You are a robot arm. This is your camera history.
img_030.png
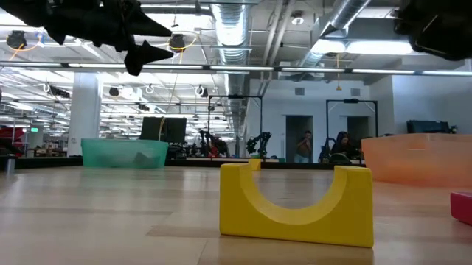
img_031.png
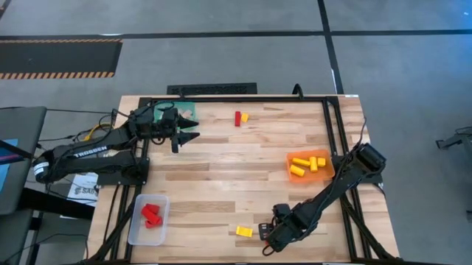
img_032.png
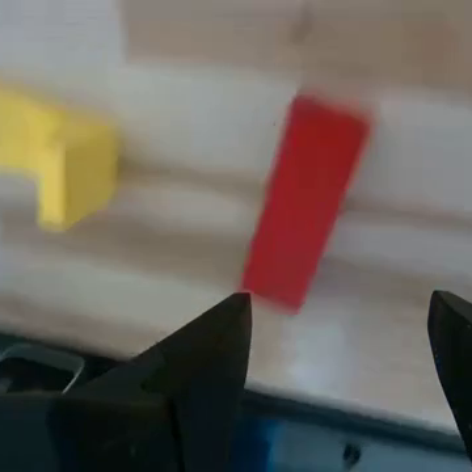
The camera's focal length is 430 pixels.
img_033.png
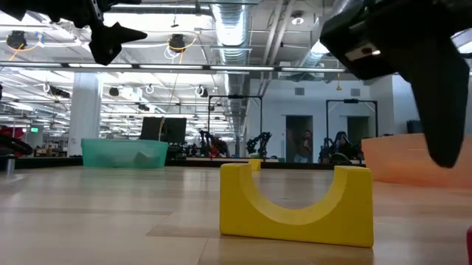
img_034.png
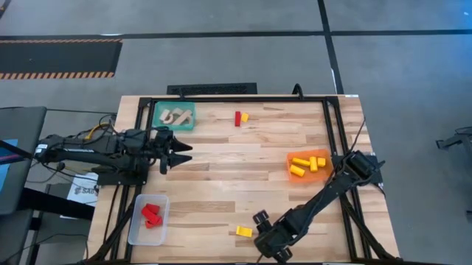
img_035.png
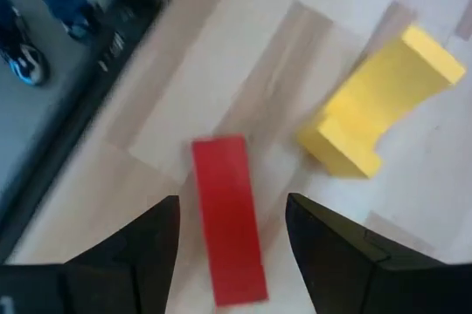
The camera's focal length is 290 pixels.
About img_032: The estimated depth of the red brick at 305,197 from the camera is 13.8 cm.
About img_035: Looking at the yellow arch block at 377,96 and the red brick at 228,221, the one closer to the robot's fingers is the red brick.
